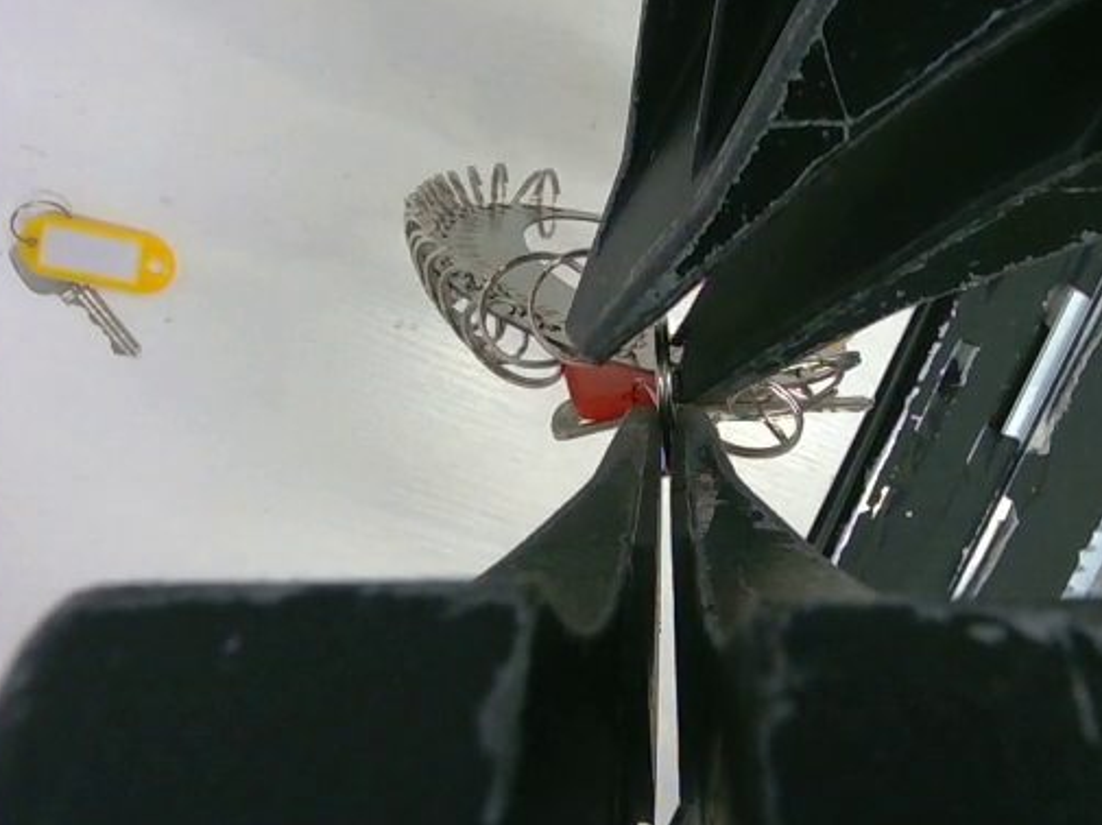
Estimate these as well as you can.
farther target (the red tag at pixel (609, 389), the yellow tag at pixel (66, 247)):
The yellow tag
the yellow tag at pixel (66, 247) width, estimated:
2.2 centimeters
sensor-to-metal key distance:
29.8 centimeters
